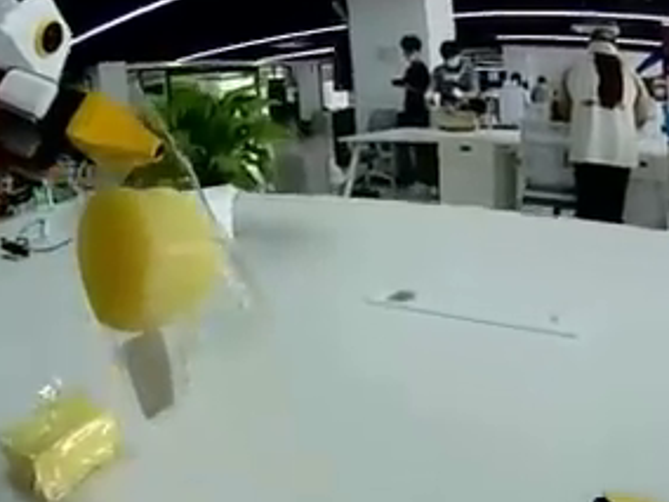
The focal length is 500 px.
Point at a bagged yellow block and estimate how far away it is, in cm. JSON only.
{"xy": [67, 439], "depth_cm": 35.5}
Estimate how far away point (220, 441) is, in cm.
41.1
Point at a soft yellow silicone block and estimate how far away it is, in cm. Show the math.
Location: (149, 246)
Edge pixels: (149, 189), (149, 328)
Size in the image = 328 - 189 = 139 px
True size ~ 6.8 cm
Depth = focal length * true size / size in the image = 500 * 6.8 / 139 = 24.5 cm
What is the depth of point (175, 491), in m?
0.353
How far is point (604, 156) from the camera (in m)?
2.184
